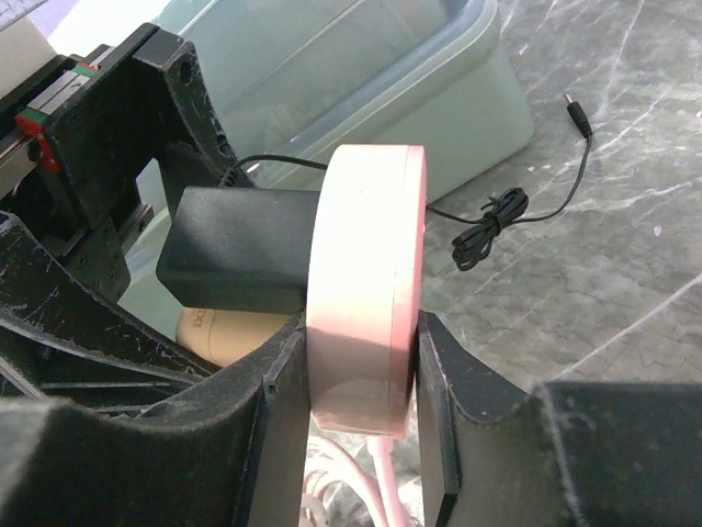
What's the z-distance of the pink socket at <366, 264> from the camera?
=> From the lens, the pink socket at <366, 264> is about 122 mm away.
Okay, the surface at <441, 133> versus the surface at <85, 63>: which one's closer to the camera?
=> Checking the surface at <441, 133> against the surface at <85, 63>, the one with less depth is the surface at <85, 63>.
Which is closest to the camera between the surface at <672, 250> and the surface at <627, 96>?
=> Looking at the surface at <672, 250> and the surface at <627, 96>, the camera sits closer to the surface at <672, 250>.
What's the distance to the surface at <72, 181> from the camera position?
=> The distance between the camera and the surface at <72, 181> comes out to 160 mm.
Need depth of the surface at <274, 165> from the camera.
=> The camera sees the surface at <274, 165> at a depth of 289 mm.
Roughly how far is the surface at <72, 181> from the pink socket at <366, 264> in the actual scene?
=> Measured in 3D, the distance from the surface at <72, 181> to the pink socket at <366, 264> is 104 mm.
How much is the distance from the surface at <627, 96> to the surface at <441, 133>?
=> The Euclidean distance from the surface at <627, 96> to the surface at <441, 133> measures 123 mm.
